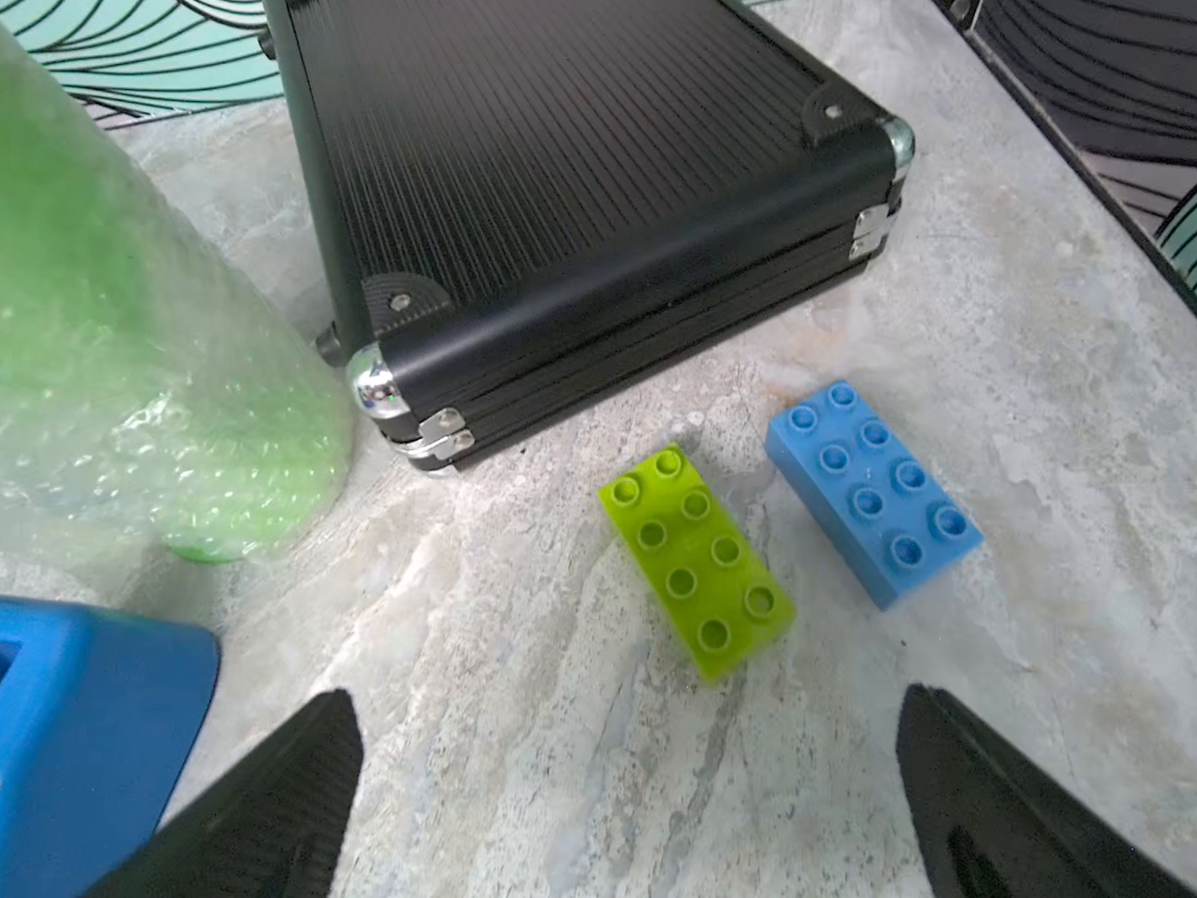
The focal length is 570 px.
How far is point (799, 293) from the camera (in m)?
0.230
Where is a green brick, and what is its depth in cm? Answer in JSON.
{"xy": [694, 557], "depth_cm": 17.7}
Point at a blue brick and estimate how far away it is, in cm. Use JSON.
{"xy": [874, 492], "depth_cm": 17.8}
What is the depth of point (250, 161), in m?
0.348
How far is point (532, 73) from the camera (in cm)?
24.4
